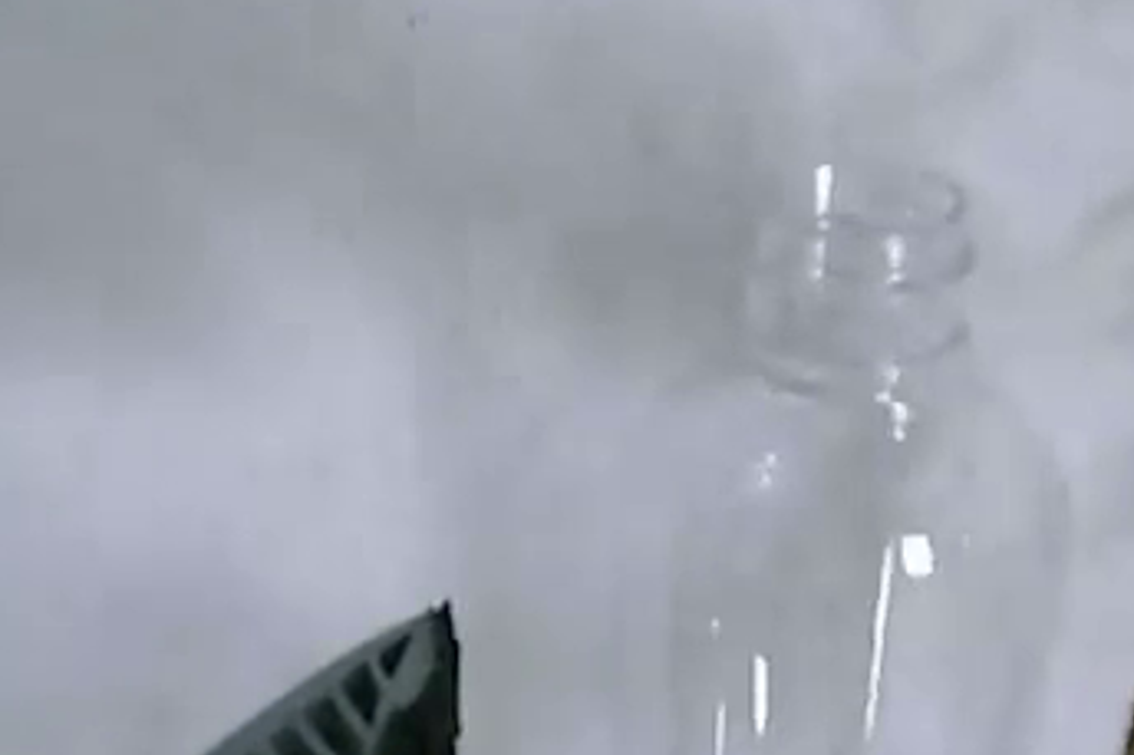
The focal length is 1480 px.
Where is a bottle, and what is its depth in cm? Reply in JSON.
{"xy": [862, 502], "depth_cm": 15.9}
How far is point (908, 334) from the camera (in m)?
0.150
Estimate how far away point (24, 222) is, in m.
0.144
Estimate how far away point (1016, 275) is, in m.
0.147
